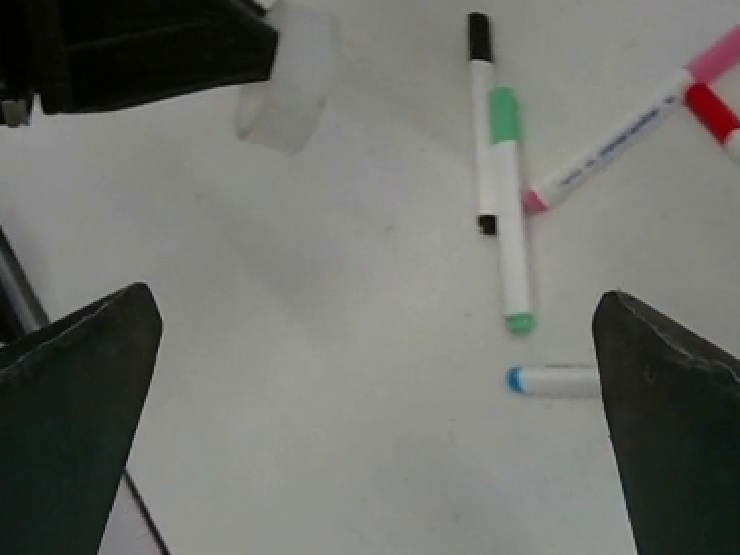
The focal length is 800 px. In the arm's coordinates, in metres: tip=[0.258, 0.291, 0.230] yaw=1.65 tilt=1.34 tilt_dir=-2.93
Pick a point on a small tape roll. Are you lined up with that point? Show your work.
Small tape roll: pixel (278, 112)
Spot straight below the gripper: (646, 452)
Error right in the image ≈ -0.075 m
Error up in the image ≈ 0.096 m
Image right, in the arm's axes = (cos(yaw), sin(yaw)) = (cos(1.65), sin(1.65)) = (-0.079, 0.997)
Image up, in the arm's axes = (-sin(yaw), cos(yaw)) = (-0.997, -0.079)
Move = error right * image right + error up * image up = -0.075 * (-0.079, 0.997) + 0.096 * (-0.997, -0.079) = (-0.090, -0.082) m
Target = tip + move = (0.258, 0.291) + (-0.090, -0.082) = (0.168, 0.209) m
Length of the move = sqrt((-0.090)^2 + (-0.082)^2) = 0.122 m
Lined up (within 0.02 m)? 0.122 >= 0.02, so no
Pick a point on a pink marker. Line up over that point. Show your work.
Pink marker: pixel (734, 45)
Spot straight below the gripper: (646, 452)
Error right in the image ≈ 0.060 m
Error up in the image ≈ 0.167 m
Image right, in the arm's axes = (cos(yaw), sin(yaw)) = (cos(1.65), sin(1.65)) = (-0.079, 0.997)
Image up, in the arm's axes = (-sin(yaw), cos(yaw)) = (-0.997, -0.079)
Move = error right * image right + error up * image up = 0.060 * (-0.079, 0.997) + 0.167 * (-0.997, -0.079) = (-0.171, 0.047) m
Target = tip + move = (0.258, 0.291) + (-0.171, 0.047) = (0.087, 0.338) m
Length of the move = sqrt((-0.171)^2 + 0.047^2) = 0.177 m
Lined up before the move (within 0.02 m)? 0.177 >= 0.02, so no
